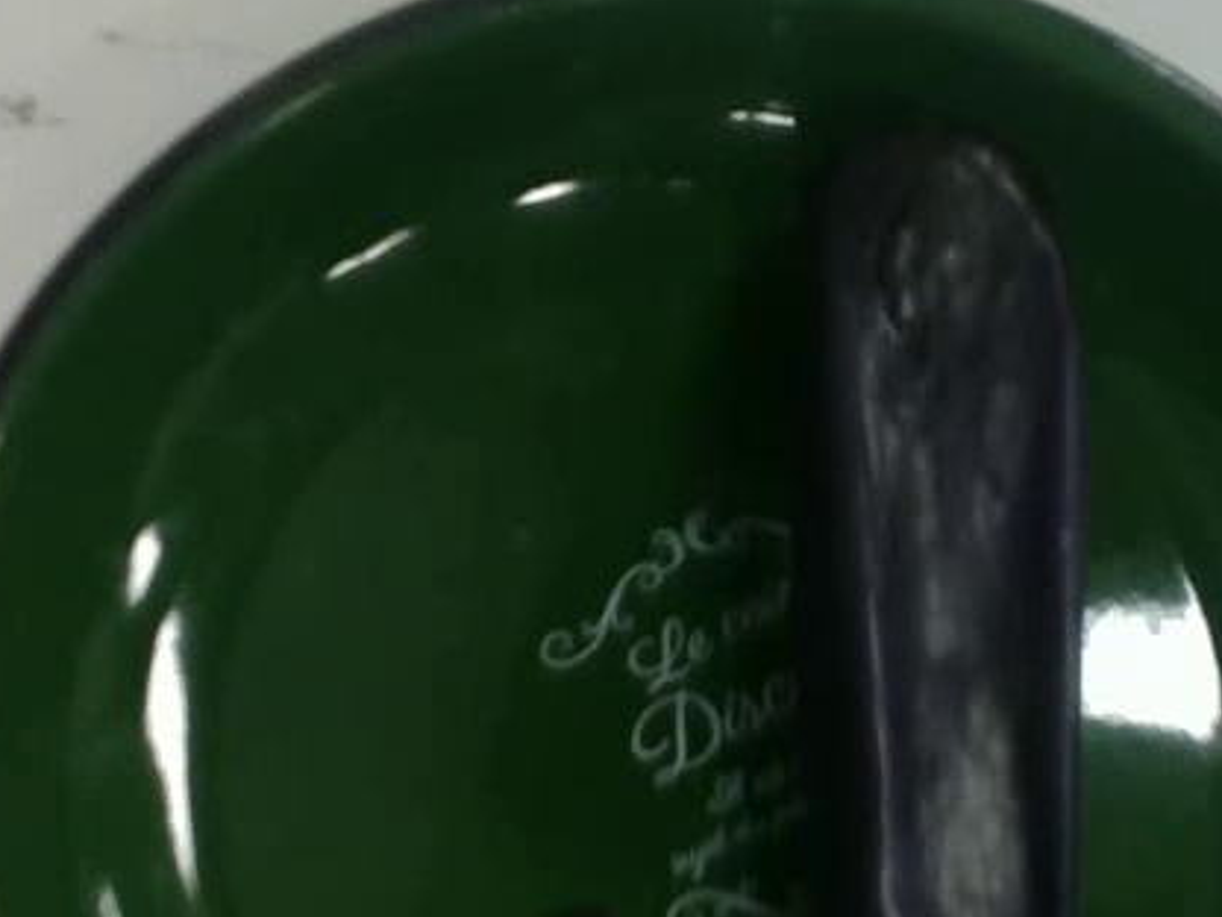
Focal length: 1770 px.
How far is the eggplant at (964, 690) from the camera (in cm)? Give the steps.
Actual size ≈ 3.1 cm
Endpoints: (844, 690), (1076, 690)
Apparent size = 1076 - 844 = 232 px
Distance = focal length × actual size / apparent size = 1770 × 3.1 / 232 = 23.7 cm
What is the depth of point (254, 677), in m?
0.253
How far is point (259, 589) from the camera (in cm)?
25.6
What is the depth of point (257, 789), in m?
0.249
